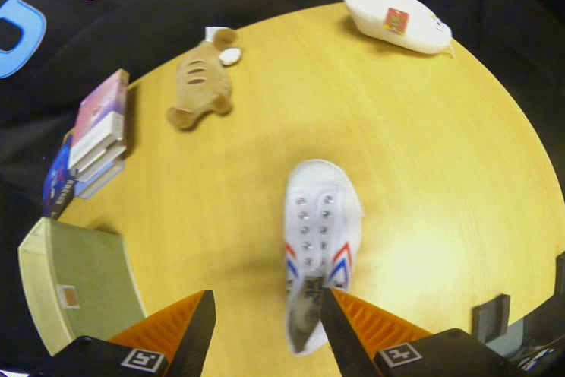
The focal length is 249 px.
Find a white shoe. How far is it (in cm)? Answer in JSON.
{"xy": [321, 218], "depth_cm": 24.7}
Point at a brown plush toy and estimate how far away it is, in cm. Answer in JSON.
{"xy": [202, 81], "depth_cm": 37.9}
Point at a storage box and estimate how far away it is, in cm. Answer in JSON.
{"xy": [87, 281], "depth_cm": 28.8}
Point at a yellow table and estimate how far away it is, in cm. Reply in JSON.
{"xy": [444, 164], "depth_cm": 25.6}
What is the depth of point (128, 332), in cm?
8.4
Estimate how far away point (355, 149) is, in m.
0.306
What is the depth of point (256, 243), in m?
0.326
